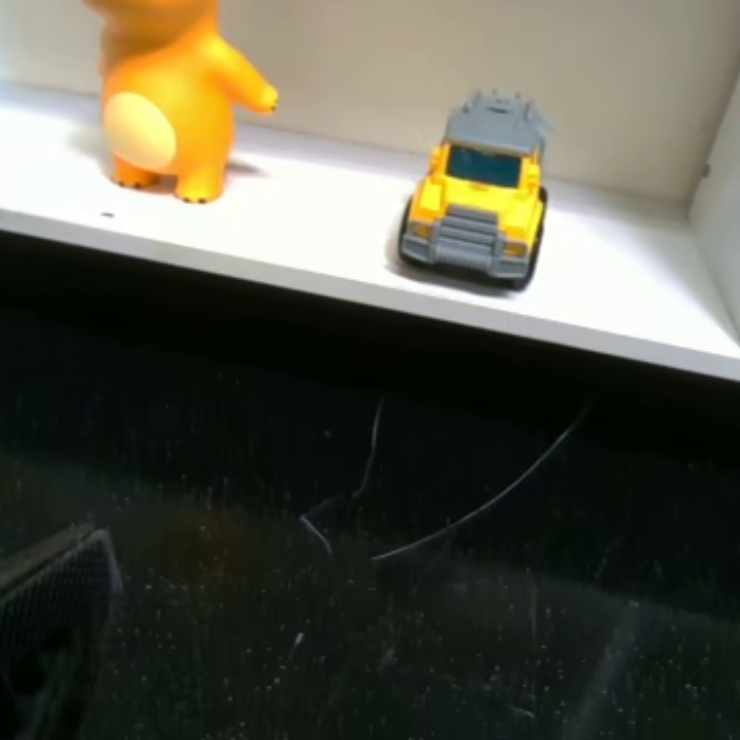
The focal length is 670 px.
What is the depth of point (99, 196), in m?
0.34
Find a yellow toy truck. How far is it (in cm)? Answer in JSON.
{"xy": [475, 214], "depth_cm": 28.0}
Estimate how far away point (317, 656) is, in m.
0.25
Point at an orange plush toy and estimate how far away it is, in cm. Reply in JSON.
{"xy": [177, 75], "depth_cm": 30.7}
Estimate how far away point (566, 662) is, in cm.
26.1
